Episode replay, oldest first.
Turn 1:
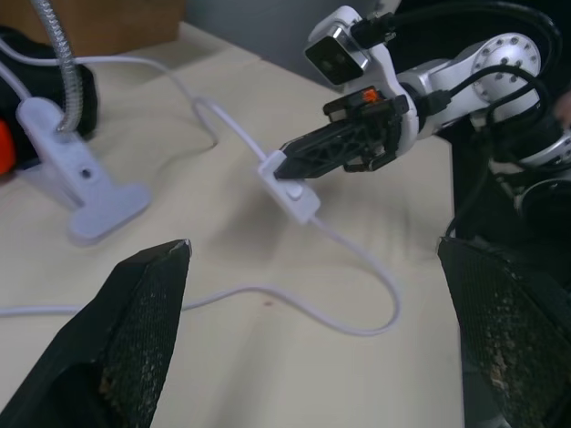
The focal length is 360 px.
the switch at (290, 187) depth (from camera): 9.8 inches.
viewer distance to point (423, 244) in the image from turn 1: 15.2 inches.
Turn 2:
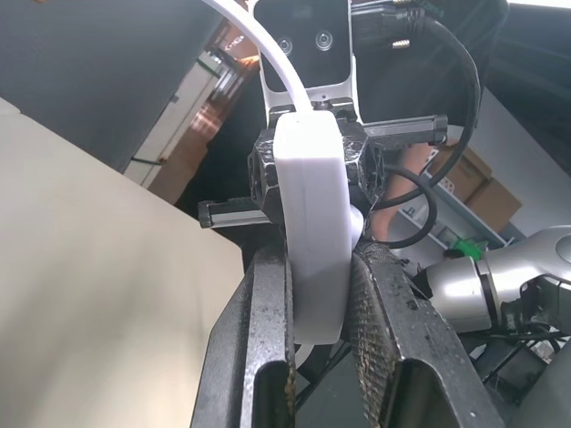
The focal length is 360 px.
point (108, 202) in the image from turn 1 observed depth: 11.0 inches.
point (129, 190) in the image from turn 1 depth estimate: 11.6 inches.
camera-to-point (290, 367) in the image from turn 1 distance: 9.4 inches.
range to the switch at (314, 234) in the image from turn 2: 3.1 inches.
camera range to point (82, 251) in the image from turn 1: 10.1 inches.
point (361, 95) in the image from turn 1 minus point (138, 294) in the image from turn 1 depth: 7.7 inches.
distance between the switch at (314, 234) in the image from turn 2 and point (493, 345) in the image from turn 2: 11.7 inches.
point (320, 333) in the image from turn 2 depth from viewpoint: 3.6 inches.
